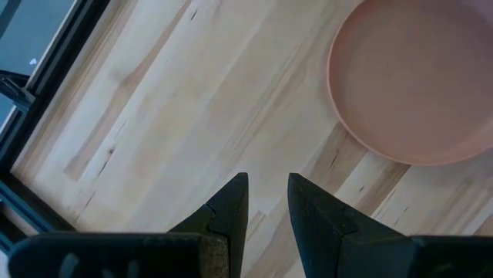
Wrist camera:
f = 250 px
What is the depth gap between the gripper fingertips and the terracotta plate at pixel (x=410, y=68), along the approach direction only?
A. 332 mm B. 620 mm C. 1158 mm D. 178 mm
D
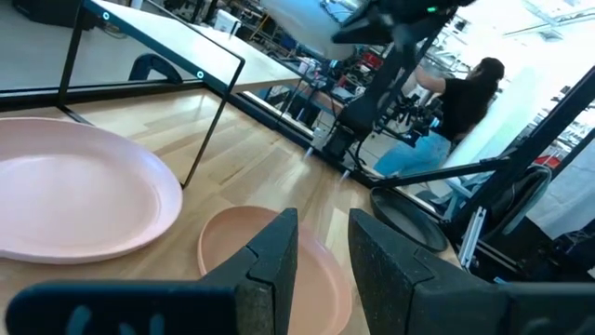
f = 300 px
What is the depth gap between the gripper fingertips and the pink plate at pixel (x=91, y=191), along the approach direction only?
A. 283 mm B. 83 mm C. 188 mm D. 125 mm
C
